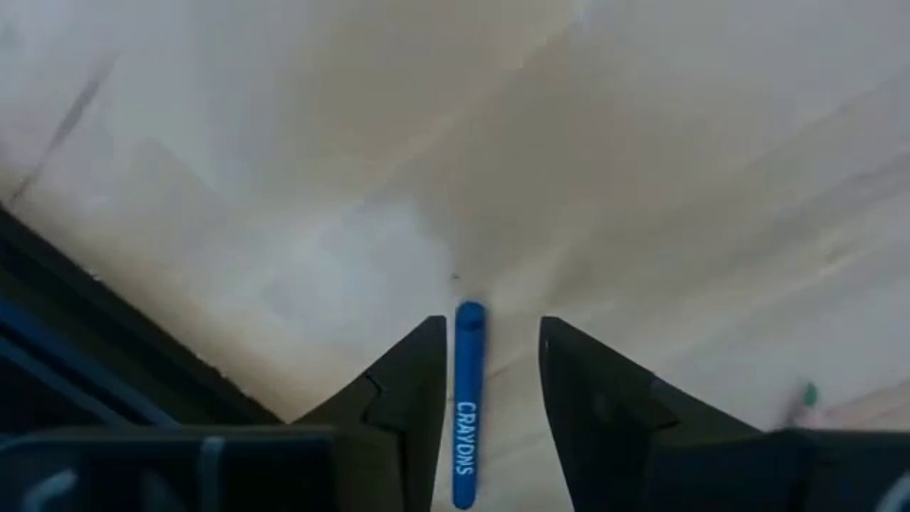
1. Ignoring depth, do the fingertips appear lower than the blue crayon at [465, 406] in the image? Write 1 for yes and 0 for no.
0
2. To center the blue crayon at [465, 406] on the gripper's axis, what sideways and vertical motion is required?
8 mm left, 29 mm down
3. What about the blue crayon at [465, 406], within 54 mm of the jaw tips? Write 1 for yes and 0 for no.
1
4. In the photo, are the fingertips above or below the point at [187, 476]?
above
